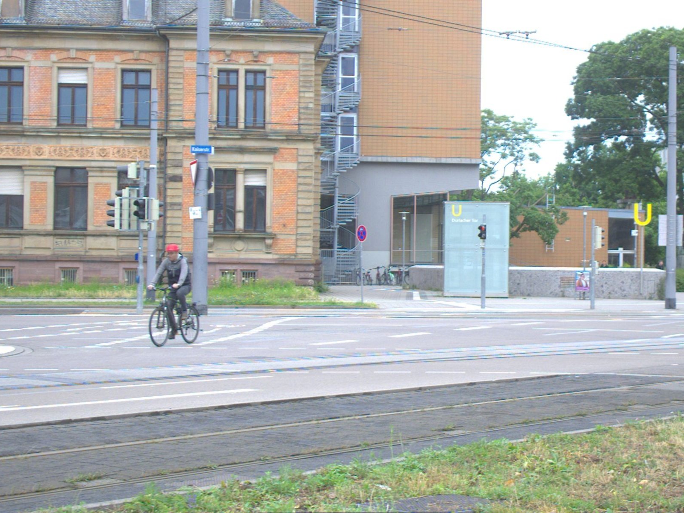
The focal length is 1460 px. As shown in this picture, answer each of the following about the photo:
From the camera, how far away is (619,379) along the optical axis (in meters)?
18.6

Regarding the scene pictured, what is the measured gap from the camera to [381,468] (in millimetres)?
9472

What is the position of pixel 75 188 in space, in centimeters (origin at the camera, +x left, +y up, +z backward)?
(1215, 310, -6683)

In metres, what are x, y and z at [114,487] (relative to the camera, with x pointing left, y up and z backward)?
(1.45, -1.46, -9.36)

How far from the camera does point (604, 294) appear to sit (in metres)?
56.2

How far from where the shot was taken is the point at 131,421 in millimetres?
12826

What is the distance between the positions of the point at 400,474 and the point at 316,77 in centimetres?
5228

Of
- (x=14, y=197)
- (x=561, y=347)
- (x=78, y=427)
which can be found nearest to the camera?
(x=78, y=427)

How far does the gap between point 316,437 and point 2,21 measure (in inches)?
2024

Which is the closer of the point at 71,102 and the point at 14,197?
the point at 71,102

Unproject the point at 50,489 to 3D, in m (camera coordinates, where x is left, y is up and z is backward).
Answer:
(1.81, -1.44, -9.12)

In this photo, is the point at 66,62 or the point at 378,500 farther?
the point at 66,62

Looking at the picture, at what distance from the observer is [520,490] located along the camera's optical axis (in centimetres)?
870

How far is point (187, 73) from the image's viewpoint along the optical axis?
60161mm

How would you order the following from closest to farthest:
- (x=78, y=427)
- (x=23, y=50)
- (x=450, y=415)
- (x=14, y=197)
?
(x=78, y=427)
(x=450, y=415)
(x=23, y=50)
(x=14, y=197)

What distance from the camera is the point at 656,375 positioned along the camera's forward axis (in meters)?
19.4

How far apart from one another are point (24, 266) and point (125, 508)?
5409 cm

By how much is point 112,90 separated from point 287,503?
53969mm

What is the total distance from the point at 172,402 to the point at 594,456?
5.74 meters

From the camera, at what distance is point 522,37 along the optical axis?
25.9 metres

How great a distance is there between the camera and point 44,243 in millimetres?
60392

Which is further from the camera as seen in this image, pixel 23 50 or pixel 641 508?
pixel 23 50

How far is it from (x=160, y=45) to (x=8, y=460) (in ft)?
169
